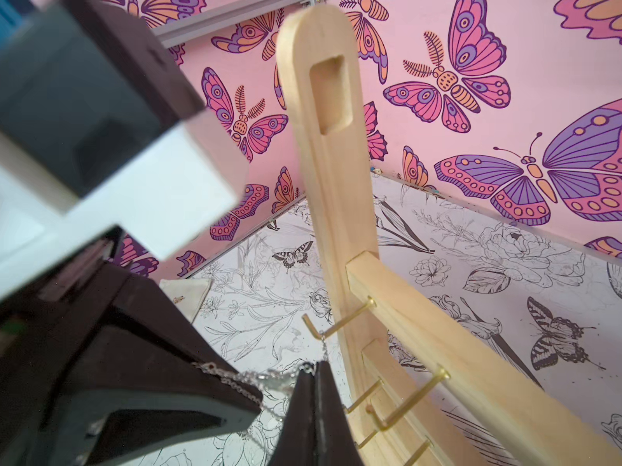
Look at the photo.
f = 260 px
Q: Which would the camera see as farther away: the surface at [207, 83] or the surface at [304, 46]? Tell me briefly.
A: The surface at [207, 83] lies farther out.
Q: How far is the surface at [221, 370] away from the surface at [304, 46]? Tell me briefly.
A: It comes to 4.6 inches.
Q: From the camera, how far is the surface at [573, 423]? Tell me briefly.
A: Roughly 3.1 inches from the viewpoint.
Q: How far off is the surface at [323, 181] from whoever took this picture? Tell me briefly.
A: 4.2 inches, roughly.
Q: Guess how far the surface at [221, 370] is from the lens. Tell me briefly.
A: Close to 4.3 inches.
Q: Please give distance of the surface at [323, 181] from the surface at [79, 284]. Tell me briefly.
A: It's about 3.5 inches.
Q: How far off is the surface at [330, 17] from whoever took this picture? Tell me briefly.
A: Somewhere near 3.2 inches.
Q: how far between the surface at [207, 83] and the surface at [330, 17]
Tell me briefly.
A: approx 21.7 inches
